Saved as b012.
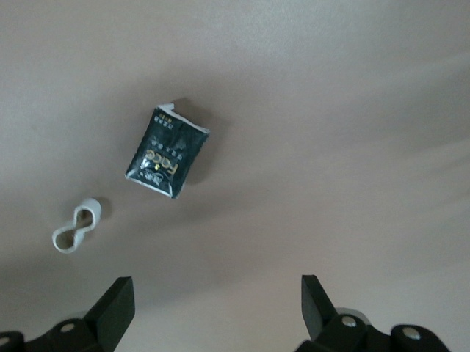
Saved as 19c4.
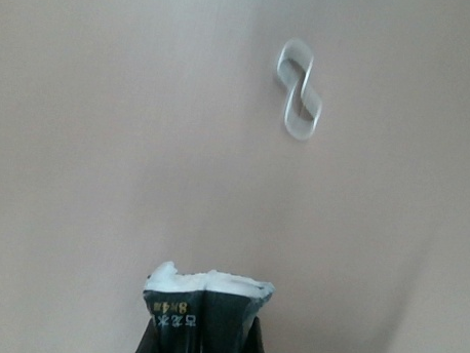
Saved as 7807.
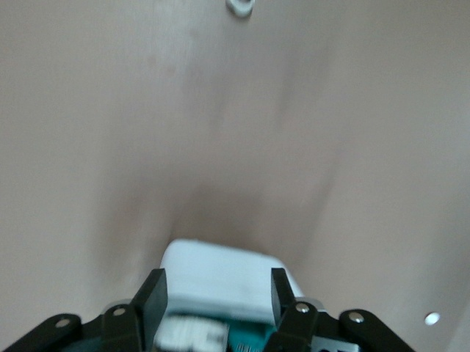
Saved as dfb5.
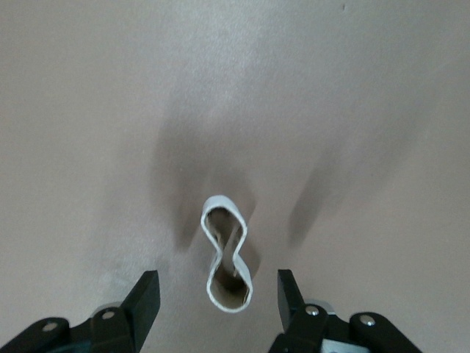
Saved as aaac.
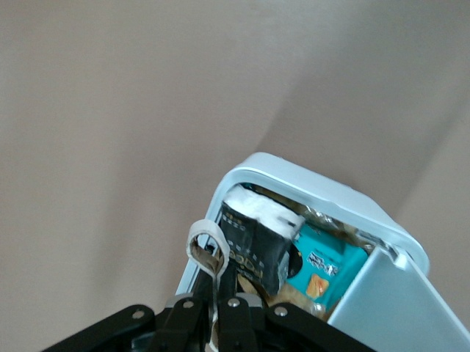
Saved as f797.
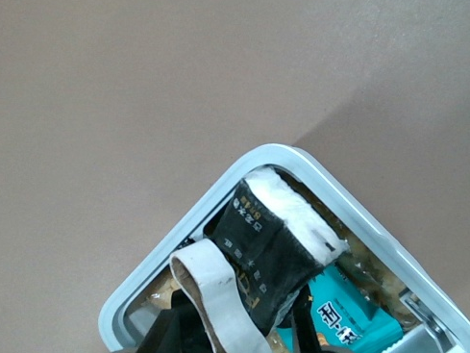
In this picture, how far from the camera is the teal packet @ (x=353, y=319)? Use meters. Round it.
I'd estimate 0.19 m.
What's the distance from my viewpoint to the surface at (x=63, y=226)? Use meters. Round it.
The camera is 0.34 m from the surface at (x=63, y=226).
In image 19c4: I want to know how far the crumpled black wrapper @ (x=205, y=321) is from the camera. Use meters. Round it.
Its depth is about 0.13 m.
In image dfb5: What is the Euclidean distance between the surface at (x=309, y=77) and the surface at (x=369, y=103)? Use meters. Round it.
My estimate is 0.04 m.
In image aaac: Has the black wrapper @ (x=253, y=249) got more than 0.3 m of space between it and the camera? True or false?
False.
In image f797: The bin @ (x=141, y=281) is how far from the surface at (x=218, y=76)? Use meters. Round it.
I get 0.17 m.
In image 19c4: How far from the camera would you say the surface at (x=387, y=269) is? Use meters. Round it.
The surface at (x=387, y=269) sits about 0.37 m away.
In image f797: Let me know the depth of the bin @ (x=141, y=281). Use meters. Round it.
I'd estimate 0.20 m.
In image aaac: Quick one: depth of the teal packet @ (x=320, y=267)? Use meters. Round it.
I'd say 0.22 m.
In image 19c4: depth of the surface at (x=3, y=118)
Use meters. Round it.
That's 0.33 m.
